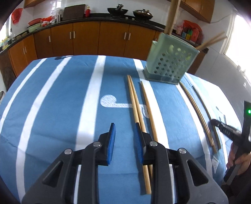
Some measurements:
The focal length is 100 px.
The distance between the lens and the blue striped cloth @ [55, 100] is 167 millimeters.
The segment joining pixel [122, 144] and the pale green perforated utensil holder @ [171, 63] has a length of 232 millimeters.
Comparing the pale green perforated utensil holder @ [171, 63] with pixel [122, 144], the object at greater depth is the pale green perforated utensil holder @ [171, 63].
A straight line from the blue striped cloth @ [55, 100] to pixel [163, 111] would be 240 millimeters long.
